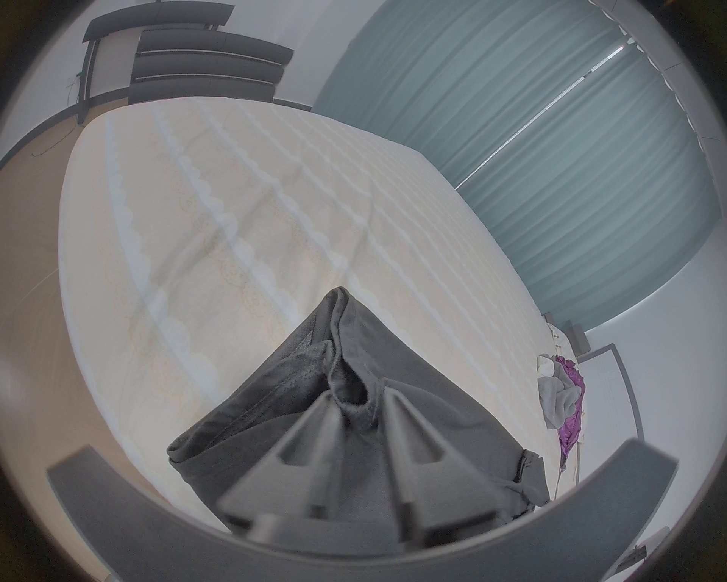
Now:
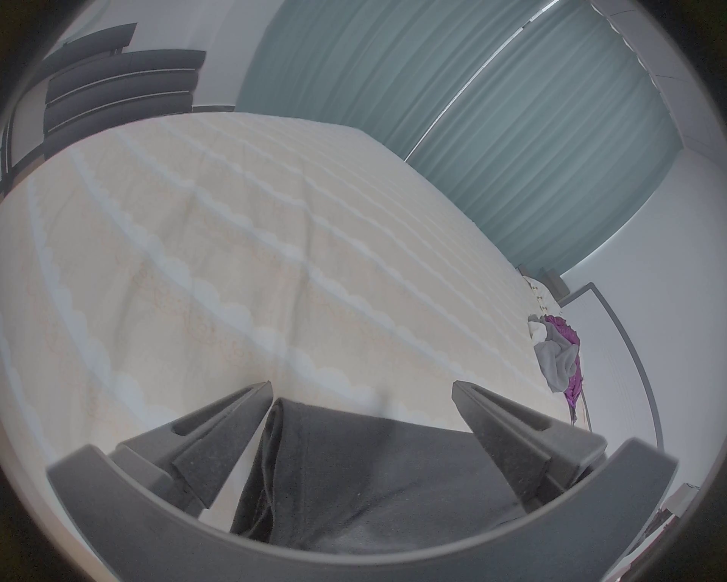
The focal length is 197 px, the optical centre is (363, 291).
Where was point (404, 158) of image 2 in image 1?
[456, 186]
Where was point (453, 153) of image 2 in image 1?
[502, 190]
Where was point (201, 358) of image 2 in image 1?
[296, 253]
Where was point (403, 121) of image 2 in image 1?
[461, 151]
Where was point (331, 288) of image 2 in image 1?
[379, 251]
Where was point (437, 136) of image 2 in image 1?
[491, 171]
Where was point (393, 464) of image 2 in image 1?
[397, 361]
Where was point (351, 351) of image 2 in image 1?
[384, 289]
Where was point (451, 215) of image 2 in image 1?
[487, 244]
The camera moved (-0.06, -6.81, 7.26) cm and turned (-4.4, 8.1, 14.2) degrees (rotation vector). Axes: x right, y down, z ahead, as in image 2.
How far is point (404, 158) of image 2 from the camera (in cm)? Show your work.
Same point in image 1: (456, 186)
Lens distortion: too large to triangulate
Estimated depth: about 123.1 cm
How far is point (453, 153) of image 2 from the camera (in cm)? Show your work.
Same point in image 1: (502, 190)
Lens distortion: too large to triangulate
Estimated depth: about 111.7 cm
